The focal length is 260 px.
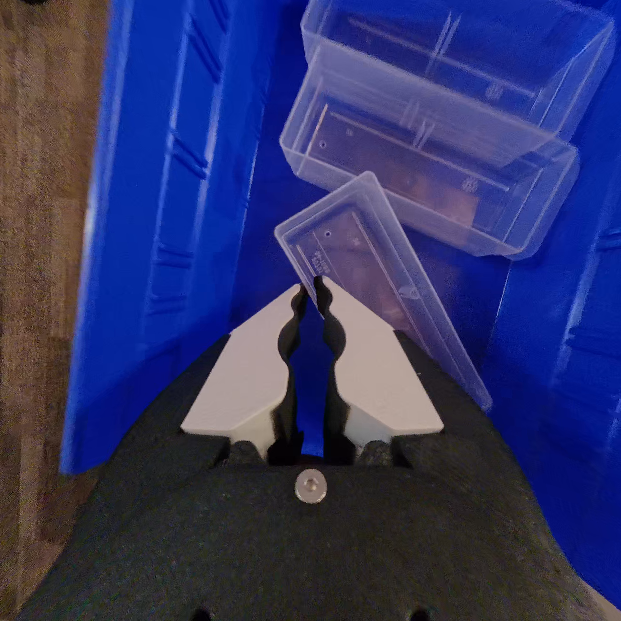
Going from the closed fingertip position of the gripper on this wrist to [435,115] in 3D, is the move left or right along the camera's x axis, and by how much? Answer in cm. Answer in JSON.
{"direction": "right", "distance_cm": 7.3}

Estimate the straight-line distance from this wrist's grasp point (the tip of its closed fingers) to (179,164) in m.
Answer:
0.085

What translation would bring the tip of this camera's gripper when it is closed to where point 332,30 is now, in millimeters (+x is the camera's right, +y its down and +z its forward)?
(14, -163, 14)

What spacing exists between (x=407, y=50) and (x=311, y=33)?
0.075 m

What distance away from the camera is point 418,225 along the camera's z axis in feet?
0.539

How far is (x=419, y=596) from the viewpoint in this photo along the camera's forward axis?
38mm

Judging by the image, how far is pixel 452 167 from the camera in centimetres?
17.3

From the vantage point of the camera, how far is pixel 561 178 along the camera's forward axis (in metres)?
0.131

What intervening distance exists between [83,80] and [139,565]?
5.505ft

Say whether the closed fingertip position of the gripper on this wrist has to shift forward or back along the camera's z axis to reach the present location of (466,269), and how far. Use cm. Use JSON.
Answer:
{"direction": "forward", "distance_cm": 2.2}

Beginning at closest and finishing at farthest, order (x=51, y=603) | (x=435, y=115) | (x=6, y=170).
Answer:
(x=51, y=603) < (x=435, y=115) < (x=6, y=170)

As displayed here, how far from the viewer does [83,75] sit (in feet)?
3.486

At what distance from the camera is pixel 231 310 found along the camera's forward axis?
19.2 centimetres

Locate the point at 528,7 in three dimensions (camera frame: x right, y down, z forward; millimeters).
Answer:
(110, -153, 132)

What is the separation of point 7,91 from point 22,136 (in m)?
0.189

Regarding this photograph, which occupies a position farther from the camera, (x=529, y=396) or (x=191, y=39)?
(x=529, y=396)

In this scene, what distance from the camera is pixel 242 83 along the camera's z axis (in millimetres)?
146

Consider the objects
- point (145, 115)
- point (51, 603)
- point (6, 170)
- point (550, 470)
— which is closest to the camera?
point (51, 603)

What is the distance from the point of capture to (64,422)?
3.957ft

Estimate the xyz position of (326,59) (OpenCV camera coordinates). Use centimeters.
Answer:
(0.9, -13.7, 14.2)

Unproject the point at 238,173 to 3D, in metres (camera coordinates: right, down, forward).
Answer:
(-0.045, -0.086, 0.163)

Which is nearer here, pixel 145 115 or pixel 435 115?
pixel 145 115

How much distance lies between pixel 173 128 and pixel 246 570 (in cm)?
14.3

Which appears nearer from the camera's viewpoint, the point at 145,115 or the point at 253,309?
the point at 145,115

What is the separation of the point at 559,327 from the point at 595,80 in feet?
0.410

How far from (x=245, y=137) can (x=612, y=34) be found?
0.191 m

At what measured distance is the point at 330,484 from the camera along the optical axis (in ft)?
0.166
